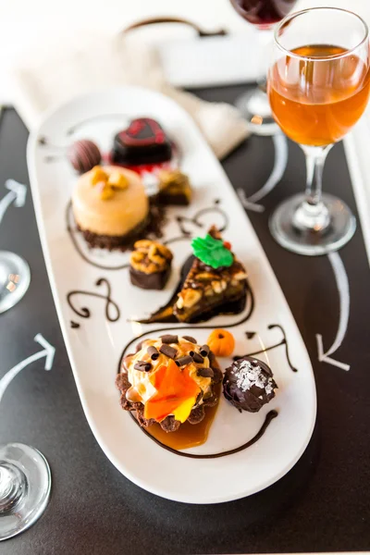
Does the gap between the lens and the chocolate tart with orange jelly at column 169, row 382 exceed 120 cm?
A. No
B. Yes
A. No

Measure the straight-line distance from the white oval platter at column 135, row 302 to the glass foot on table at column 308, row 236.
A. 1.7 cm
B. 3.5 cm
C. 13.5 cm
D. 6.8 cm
C. 13.5 cm

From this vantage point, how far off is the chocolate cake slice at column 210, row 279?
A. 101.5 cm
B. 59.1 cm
B. 59.1 cm

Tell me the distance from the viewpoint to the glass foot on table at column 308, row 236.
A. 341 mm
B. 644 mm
B. 644 mm

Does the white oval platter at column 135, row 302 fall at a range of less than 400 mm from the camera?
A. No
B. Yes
A. No

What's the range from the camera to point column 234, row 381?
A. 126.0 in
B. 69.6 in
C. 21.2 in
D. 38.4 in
C. 21.2 in

